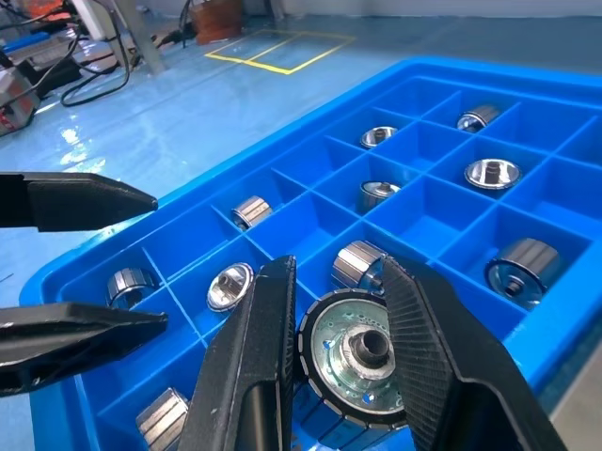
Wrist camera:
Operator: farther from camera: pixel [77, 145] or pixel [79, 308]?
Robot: pixel [77, 145]
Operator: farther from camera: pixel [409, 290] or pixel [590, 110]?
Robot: pixel [590, 110]
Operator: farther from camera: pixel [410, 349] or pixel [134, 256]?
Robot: pixel [134, 256]
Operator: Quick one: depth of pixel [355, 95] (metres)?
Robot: 0.301 m
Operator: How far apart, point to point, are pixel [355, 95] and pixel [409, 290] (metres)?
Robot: 0.253 m
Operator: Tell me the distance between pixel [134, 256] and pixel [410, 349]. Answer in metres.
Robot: 0.208 m
